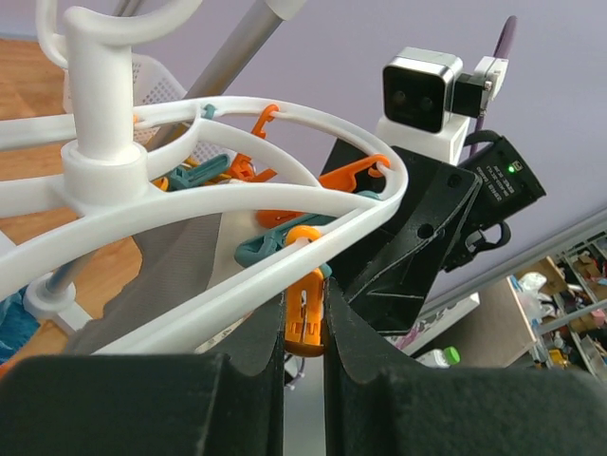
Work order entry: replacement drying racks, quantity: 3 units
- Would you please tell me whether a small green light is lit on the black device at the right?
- Yes, a small green light is lit on it.
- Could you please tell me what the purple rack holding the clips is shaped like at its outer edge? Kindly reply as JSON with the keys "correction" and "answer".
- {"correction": "The rack is white, not purple.", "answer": "Its outer edge is curved."}
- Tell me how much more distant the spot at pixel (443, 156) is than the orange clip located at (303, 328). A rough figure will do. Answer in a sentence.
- The camera's distance to the spot at pixel (443, 156) is greater than its distance to the orange clip located at (303, 328) by 10 cm.
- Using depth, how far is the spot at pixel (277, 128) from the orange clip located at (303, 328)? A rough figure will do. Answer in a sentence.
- Between the spot at pixel (277, 128) and the orange clip located at (303, 328), the distance is 81 cm.
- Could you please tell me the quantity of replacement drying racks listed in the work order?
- The work order lists 3 units.
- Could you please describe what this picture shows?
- A black gripper is at an orange clip on a curved white rack with other orange and teal clips, with robotic equipment and cluttered shelves in the background.
